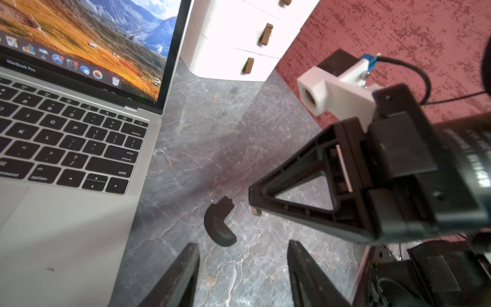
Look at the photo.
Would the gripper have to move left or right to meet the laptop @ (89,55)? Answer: left
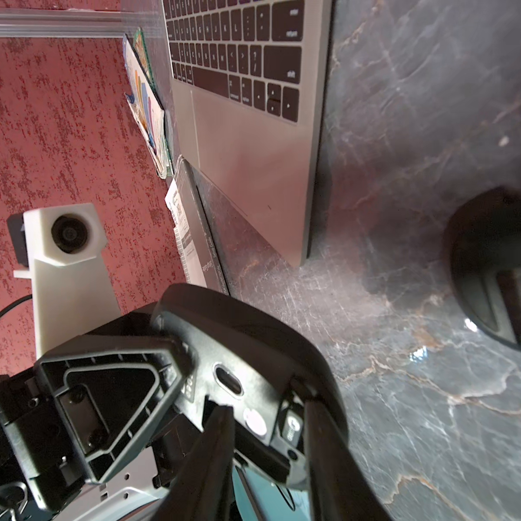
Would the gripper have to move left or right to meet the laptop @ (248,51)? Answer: left
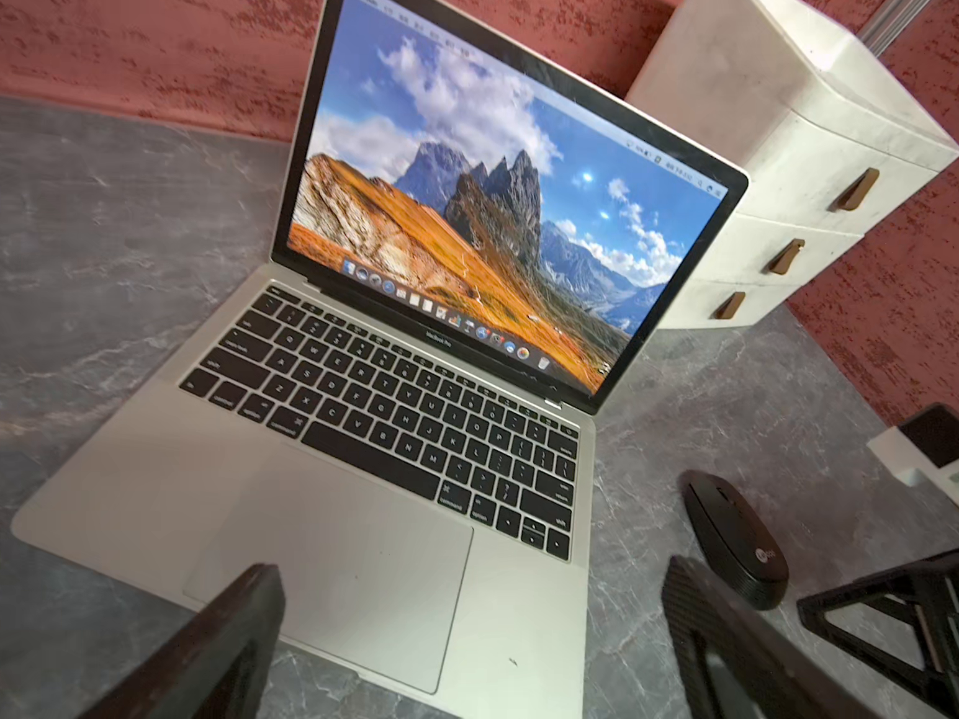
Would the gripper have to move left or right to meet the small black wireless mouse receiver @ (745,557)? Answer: right
